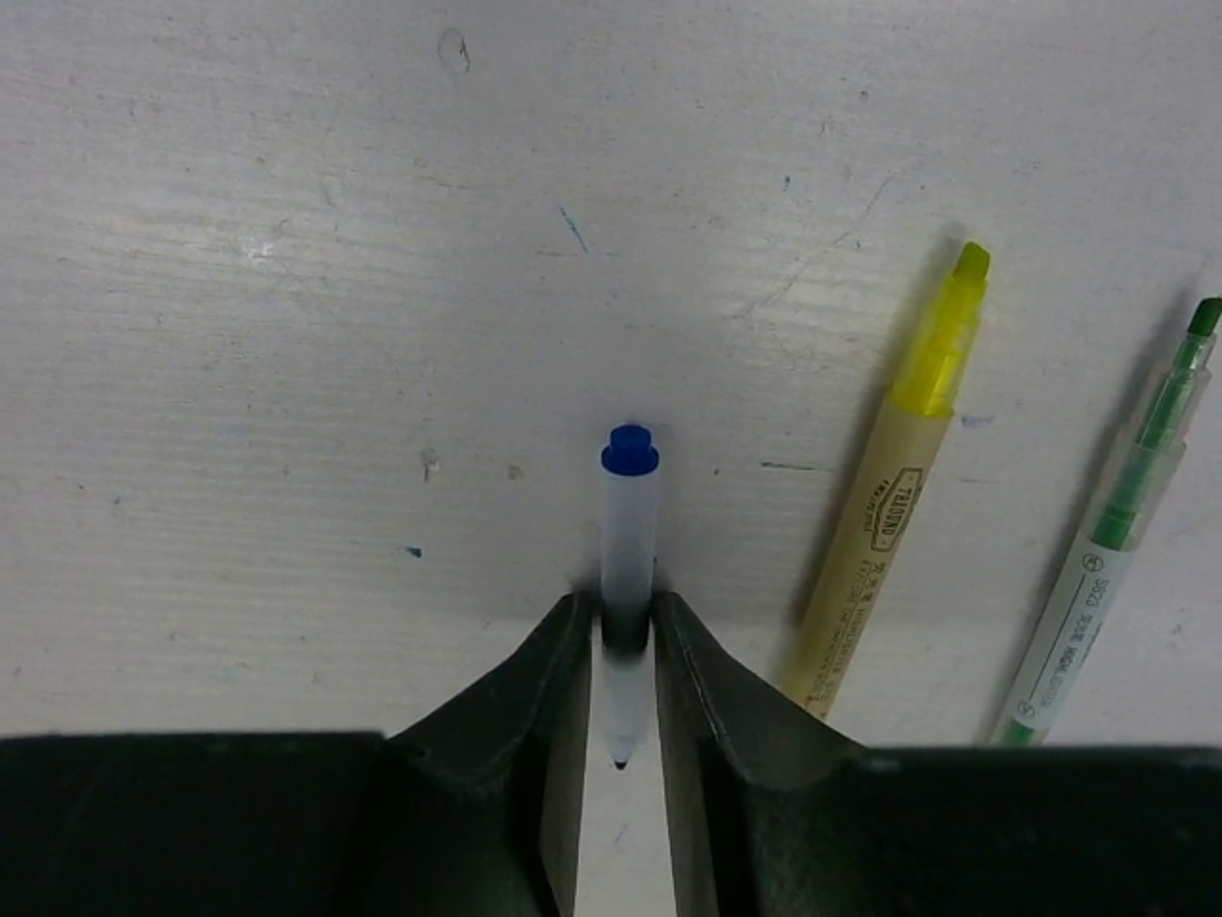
Along its longest axis, the yellow cap at [927, 383] measures 26 mm.
From the viewpoint of this photo, the yellow cap at [927, 383] is 116 mm away.
Straight-line distance, the blue cap at [631, 457] to the yellow cap at [927, 383]: 48 mm.
